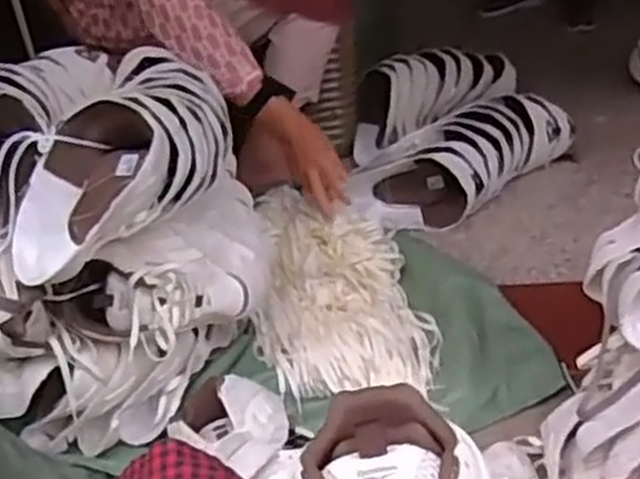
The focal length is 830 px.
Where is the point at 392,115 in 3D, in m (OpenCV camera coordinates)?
(0.140, -0.239, 1.628)

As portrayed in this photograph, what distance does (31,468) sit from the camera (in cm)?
84.3

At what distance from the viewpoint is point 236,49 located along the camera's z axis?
49.76 inches

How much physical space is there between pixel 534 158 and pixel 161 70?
0.729 meters

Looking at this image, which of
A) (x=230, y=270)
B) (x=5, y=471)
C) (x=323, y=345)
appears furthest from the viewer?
(x=323, y=345)

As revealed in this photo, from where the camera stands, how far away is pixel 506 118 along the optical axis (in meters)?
1.495

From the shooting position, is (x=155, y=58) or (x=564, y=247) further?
(x=564, y=247)

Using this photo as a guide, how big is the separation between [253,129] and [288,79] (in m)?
0.117

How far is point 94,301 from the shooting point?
36.63 inches

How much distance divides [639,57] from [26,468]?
59.84 inches

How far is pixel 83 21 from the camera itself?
1.418m

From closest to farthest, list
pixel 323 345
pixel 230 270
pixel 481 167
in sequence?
pixel 230 270
pixel 323 345
pixel 481 167

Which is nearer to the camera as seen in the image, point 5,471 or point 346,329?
point 5,471

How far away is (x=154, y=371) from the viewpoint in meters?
0.988

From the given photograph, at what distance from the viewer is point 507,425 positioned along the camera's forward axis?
40.46 inches

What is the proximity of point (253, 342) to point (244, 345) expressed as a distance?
0.013 m

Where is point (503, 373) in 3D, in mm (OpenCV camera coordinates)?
(236, 173, 1078)

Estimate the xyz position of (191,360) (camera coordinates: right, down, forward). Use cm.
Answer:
(-16.4, 15.5, 105.3)

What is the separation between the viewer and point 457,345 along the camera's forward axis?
44.12 inches

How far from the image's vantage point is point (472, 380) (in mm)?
1079

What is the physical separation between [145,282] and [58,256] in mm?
104

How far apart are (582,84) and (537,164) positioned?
61.9 cm

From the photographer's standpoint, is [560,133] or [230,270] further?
[560,133]
